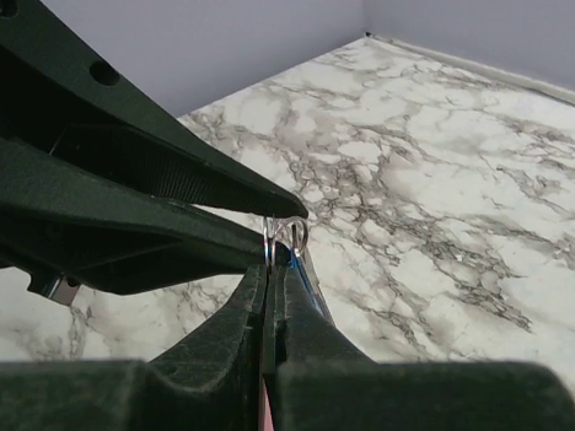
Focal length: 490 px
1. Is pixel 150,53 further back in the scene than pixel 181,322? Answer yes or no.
yes
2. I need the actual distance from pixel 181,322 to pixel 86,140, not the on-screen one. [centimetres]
28.7 cm
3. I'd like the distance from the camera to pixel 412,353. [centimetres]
37.4 cm
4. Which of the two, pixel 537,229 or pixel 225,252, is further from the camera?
pixel 537,229
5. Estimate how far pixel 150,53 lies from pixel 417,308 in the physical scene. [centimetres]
53.1 cm
